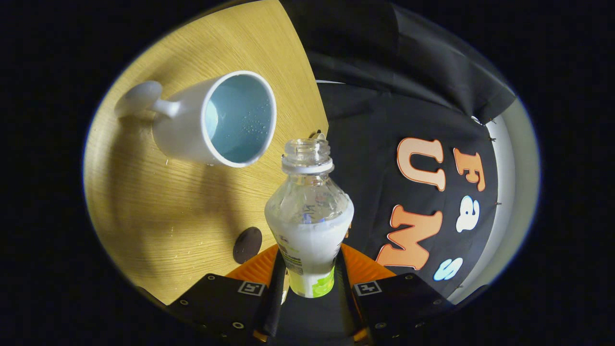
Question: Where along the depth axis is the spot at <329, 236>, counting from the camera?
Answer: 3.3 inches.

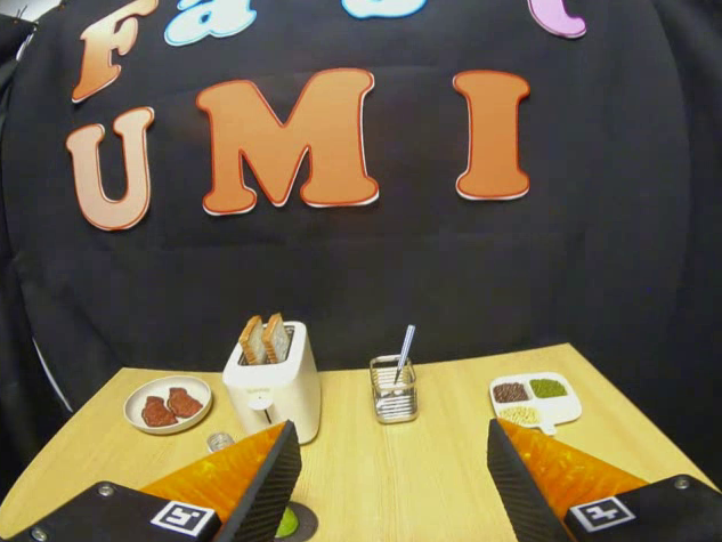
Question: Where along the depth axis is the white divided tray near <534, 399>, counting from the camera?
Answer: 22.2 inches.

